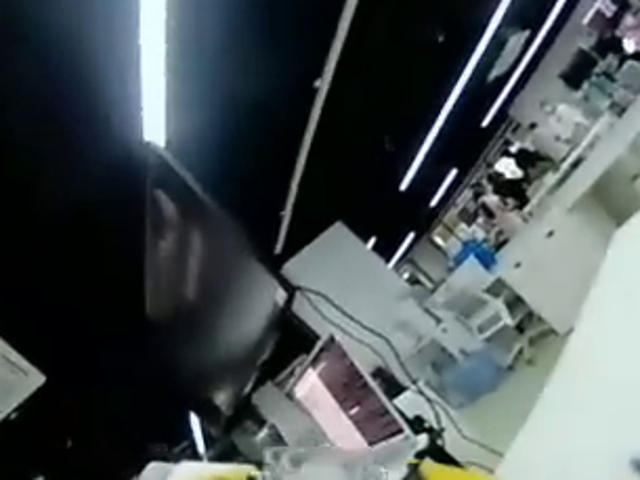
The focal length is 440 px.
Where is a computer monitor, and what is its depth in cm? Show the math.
Position in the image: (334, 393)
Opposite edges: (308, 360), (381, 444)
Apparent size = sqrt((381 - 308)^2 + (444 - 360)^2) = 111 px
True size: about 21.6 cm
Distance = focal length * true size / apparent size = 440 * 21.6 / 111 = 85.6 cm
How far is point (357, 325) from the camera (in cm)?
489.6
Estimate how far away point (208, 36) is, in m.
2.079
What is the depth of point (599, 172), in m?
2.130
